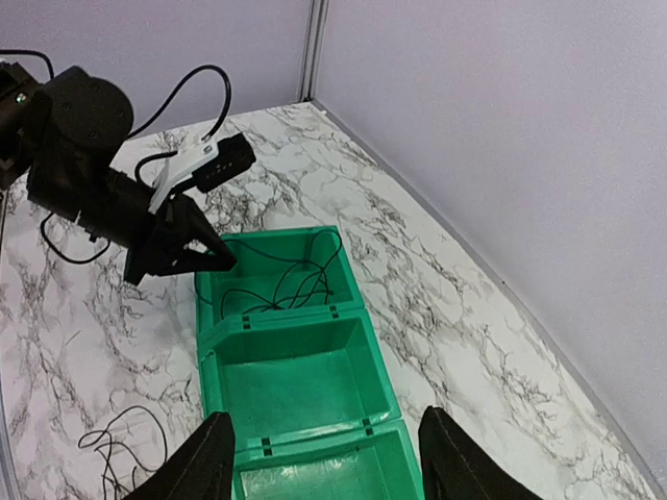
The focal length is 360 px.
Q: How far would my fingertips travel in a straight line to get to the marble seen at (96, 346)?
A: 39.4 cm.
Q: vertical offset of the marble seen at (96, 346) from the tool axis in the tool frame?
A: Down by 17.9 cm.
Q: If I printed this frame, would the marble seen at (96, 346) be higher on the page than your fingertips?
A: Yes.
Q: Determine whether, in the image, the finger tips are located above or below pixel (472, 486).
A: Above.
